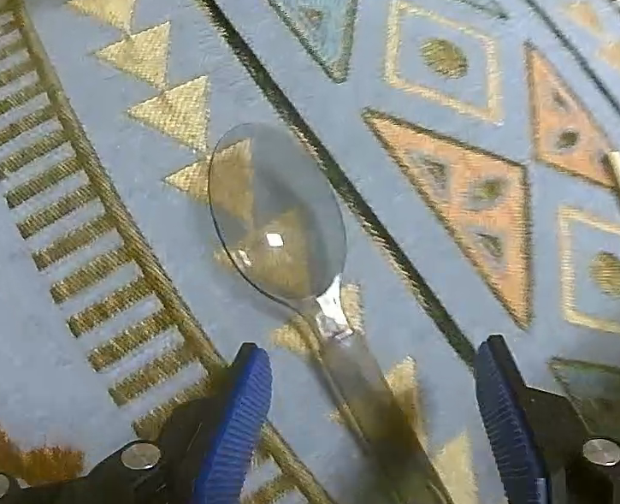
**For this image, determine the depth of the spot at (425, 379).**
14.8 cm.

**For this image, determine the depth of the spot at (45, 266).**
13.7 cm.

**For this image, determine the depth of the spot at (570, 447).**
7.7 cm.

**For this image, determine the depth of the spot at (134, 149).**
15.2 cm.

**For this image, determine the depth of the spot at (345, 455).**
13.7 cm.

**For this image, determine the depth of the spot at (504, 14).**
20.0 cm.

